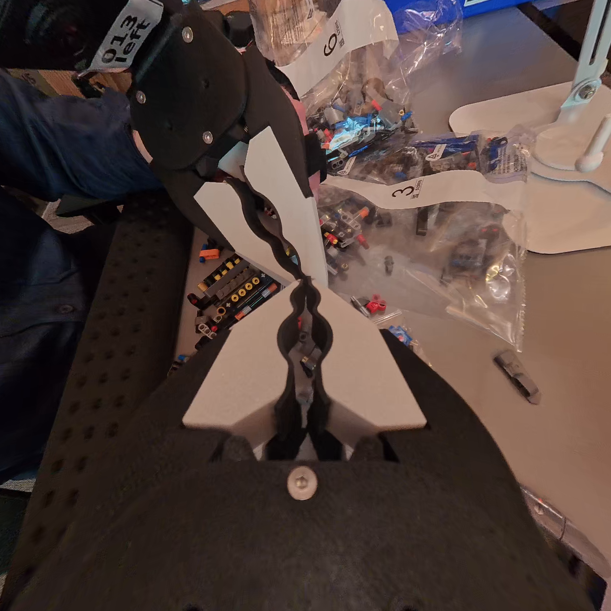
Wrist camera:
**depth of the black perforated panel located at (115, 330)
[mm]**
246 mm

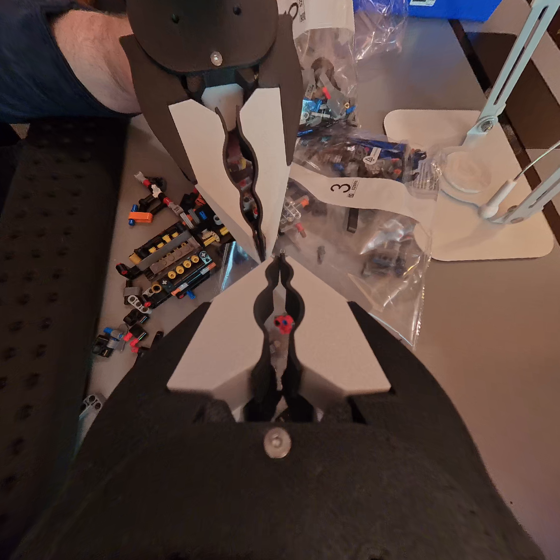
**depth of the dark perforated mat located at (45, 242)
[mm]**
215 mm

